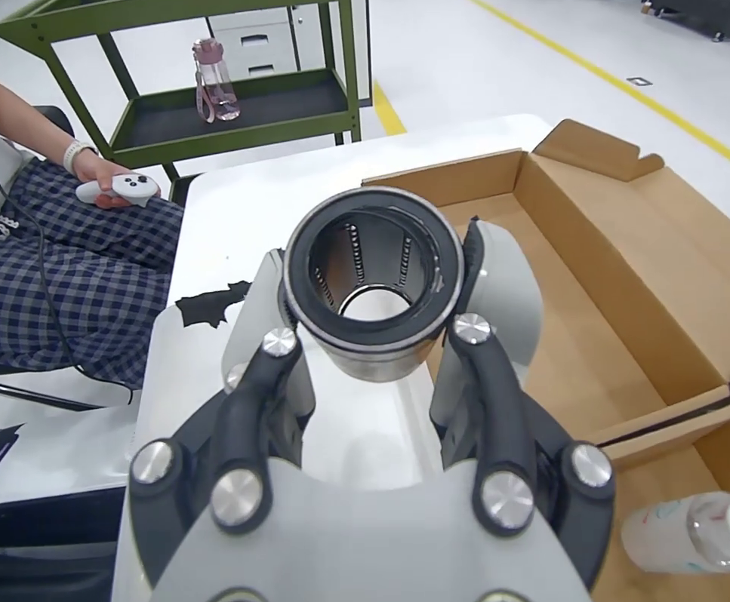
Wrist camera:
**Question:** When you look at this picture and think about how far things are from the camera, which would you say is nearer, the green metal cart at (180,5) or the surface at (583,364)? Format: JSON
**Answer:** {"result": "surface at (583,364)"}

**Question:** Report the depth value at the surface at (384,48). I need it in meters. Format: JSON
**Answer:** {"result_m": 2.419}

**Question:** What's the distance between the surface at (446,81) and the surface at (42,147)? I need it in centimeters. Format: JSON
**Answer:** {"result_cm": 206.8}

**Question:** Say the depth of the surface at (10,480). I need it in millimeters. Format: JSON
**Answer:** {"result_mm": 558}

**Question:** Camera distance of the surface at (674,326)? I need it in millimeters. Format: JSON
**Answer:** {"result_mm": 275}

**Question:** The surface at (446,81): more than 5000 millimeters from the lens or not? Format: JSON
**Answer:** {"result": false}

